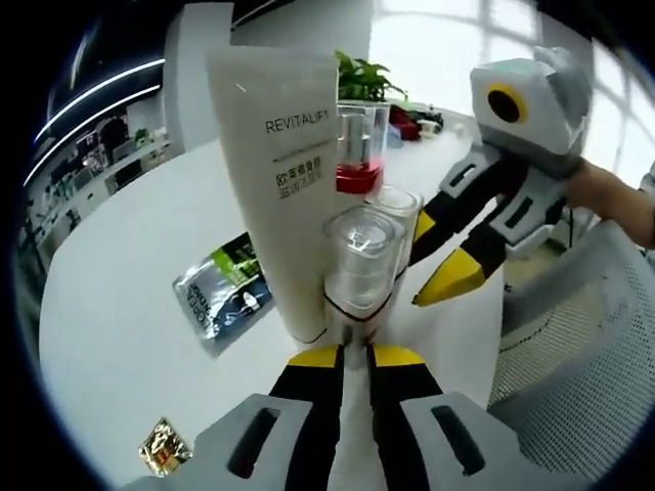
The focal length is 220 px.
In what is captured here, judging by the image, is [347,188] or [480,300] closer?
[347,188]

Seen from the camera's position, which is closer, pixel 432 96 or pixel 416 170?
pixel 416 170

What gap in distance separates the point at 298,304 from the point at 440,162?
644 mm

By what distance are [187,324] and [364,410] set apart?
180 millimetres

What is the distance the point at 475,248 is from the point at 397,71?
225.0 centimetres

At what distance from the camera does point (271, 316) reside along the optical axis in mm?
184

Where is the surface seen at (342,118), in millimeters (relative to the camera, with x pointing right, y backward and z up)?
(-3, -88, 63)

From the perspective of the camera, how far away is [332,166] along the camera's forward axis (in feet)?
0.28

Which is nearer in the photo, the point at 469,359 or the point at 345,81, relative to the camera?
the point at 469,359

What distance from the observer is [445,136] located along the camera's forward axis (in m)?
1.02

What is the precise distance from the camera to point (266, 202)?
65 mm

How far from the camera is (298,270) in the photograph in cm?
9.2

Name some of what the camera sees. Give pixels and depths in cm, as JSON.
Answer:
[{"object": "white Revitalift tube", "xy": [278, 175], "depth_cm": 6.4}, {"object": "green-black sachet", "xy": [220, 292], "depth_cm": 19.5}, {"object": "red-collared pump bottle", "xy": [360, 153], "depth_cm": 10.5}]

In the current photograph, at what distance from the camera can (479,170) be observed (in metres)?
0.13

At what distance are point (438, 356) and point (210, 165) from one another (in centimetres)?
69.4

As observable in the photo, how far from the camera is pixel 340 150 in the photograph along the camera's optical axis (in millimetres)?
100

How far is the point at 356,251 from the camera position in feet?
0.25

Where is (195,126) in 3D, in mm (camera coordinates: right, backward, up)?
(-1715, -1676, 1419)
